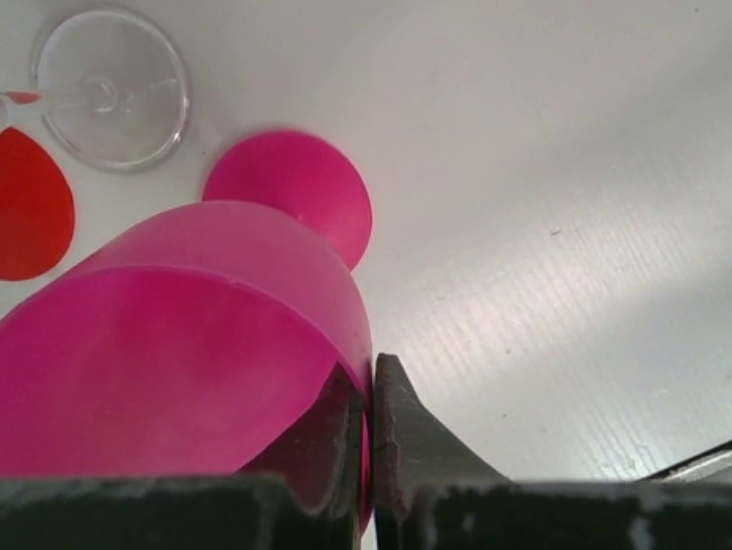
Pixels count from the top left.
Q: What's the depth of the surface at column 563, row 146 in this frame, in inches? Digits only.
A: 10.1
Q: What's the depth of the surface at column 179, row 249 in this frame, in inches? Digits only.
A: 4.6
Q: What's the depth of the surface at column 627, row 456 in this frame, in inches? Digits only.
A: 12.0
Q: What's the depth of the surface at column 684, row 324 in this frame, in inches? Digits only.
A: 11.0
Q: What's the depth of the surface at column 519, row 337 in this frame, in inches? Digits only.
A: 11.3
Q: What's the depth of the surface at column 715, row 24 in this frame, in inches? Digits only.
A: 9.3
